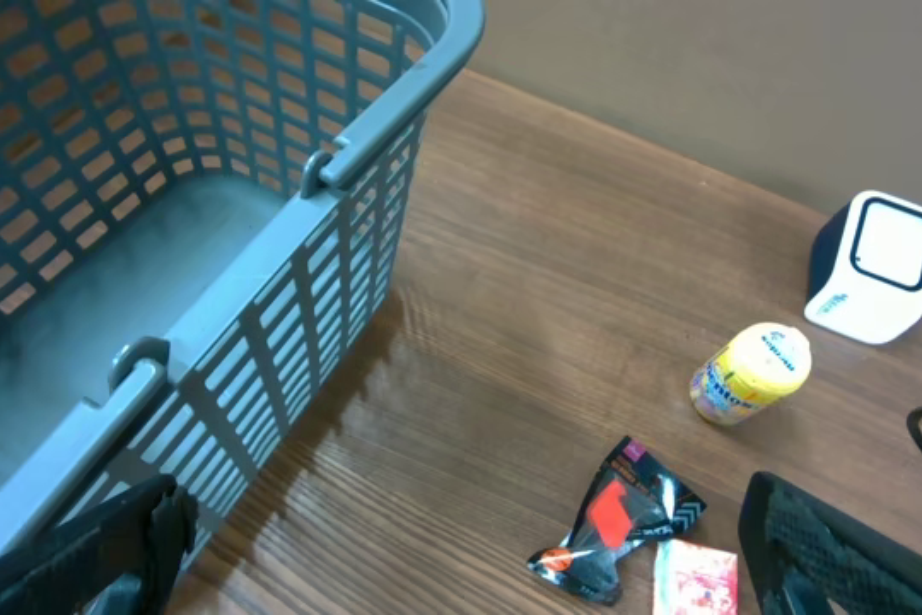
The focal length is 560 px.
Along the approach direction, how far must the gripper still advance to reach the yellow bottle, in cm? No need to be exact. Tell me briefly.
About 29cm, forward only.
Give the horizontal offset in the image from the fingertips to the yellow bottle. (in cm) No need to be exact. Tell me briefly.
22cm to the right, roughly.
